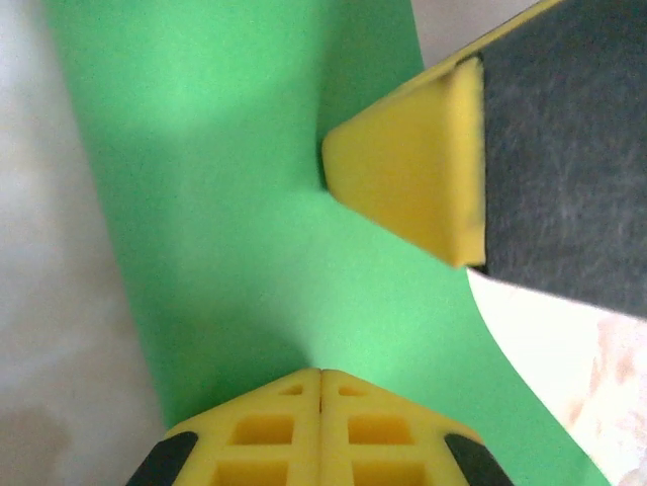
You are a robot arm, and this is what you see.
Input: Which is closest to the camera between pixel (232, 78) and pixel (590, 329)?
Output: Pixel (232, 78)
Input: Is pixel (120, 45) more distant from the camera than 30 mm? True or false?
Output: True
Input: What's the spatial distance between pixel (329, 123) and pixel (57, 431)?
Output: 79 mm
